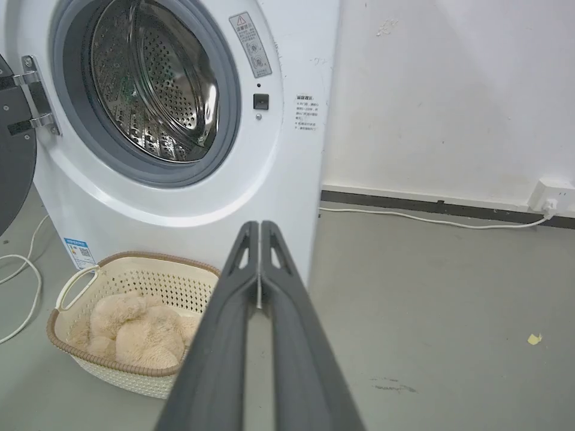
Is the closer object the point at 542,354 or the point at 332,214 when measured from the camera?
the point at 542,354

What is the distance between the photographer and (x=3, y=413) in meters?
0.465

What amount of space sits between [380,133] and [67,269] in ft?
3.310

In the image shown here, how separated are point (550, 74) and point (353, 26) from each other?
51.5cm

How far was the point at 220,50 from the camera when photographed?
1.285ft

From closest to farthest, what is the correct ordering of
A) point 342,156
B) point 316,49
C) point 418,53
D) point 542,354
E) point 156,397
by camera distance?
1. point 316,49
2. point 156,397
3. point 542,354
4. point 418,53
5. point 342,156

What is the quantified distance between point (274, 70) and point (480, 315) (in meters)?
0.715

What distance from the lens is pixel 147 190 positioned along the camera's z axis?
0.552m

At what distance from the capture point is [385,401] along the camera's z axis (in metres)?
0.559

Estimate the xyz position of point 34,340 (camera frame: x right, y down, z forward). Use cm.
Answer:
(-56.5, 28.2, 58.6)

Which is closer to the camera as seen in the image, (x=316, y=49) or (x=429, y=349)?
(x=316, y=49)

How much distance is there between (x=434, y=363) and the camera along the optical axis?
626 millimetres

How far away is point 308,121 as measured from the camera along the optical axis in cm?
41.2

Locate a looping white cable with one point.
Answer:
[38,288]

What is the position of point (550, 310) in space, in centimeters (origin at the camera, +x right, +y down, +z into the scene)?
(61.9, 22.6, 74.4)

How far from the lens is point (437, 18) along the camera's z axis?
0.760 metres

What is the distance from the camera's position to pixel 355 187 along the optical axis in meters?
1.058

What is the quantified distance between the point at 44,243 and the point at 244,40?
91.5cm
